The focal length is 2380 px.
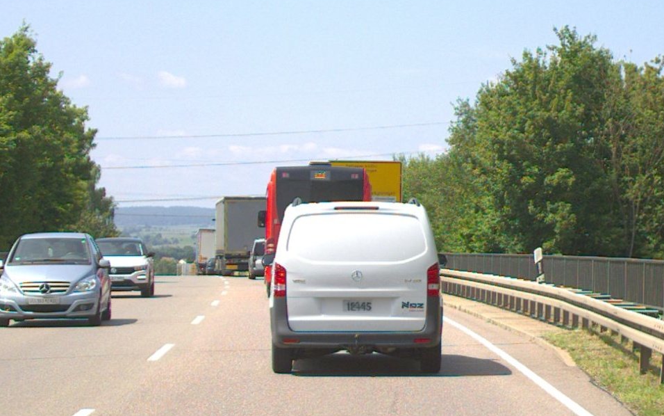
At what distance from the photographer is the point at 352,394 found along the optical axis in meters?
22.5

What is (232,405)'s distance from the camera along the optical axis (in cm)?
2116

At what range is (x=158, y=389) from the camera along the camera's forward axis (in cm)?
2336

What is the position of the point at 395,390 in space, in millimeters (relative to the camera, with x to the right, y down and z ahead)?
(616, 1766, 23132)

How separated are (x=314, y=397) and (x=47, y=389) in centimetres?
287

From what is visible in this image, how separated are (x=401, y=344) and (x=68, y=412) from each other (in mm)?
5403

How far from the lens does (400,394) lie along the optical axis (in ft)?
73.9

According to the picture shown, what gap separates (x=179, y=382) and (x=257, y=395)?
230cm

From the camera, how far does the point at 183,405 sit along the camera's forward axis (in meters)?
21.1

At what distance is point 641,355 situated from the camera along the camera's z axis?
2794 cm

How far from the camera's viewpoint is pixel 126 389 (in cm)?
2339

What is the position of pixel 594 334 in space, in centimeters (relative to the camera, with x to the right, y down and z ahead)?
(349, 167, 3149)

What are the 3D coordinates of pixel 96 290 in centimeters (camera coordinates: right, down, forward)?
(-404, 140, 4109)

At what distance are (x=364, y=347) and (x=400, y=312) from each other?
0.90m

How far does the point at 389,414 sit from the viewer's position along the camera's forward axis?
66.2 feet

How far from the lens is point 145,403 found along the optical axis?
2120 centimetres

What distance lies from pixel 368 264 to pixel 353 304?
0.45m
